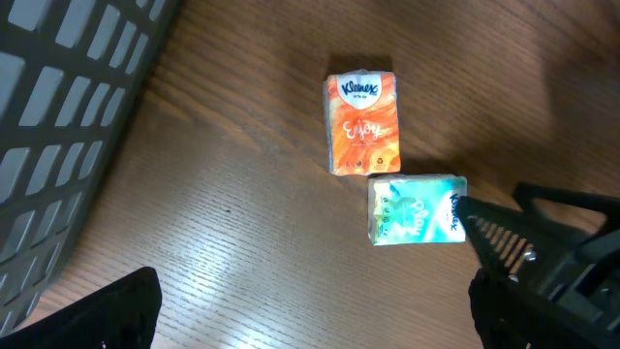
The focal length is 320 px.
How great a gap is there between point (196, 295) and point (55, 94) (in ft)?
0.60

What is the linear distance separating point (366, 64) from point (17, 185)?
23.2 centimetres

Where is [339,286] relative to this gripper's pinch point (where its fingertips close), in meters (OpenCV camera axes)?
(0.024, 0.062, 0.176)

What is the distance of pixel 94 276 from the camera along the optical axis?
25.4cm

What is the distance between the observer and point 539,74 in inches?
10.56

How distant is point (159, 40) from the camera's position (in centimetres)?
23.5

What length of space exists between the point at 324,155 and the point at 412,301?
153 millimetres

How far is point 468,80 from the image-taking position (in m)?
0.26

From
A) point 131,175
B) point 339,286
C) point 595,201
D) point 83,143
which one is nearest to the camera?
point 83,143

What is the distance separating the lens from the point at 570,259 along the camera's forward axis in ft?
0.49

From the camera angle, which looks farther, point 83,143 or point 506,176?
point 506,176

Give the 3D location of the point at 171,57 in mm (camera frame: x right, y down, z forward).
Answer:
(-109, -91, 242)

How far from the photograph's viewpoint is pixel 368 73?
9.11 inches

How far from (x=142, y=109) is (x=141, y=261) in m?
0.12

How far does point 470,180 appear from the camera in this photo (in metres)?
0.27

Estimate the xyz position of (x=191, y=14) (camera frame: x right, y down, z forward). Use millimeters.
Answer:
(-93, -124, 240)

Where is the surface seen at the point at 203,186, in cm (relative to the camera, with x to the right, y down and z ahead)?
(-8.8, 0.9, 25.4)

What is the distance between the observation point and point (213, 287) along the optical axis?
0.861ft

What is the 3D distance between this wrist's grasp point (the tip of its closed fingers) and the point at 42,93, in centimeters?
13.7

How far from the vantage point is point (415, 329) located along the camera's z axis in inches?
11.09

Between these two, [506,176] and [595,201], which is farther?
[506,176]

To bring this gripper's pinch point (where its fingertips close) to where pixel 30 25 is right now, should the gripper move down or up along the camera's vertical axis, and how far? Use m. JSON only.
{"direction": "up", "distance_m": 0.086}

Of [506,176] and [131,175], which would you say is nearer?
[131,175]

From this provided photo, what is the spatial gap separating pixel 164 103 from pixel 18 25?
141 millimetres

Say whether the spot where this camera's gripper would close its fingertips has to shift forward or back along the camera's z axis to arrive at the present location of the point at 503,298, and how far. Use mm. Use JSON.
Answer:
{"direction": "back", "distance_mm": 17}

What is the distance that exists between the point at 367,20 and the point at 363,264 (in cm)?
20.2

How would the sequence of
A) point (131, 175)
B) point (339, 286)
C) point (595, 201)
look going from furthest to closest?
point (339, 286) > point (131, 175) > point (595, 201)
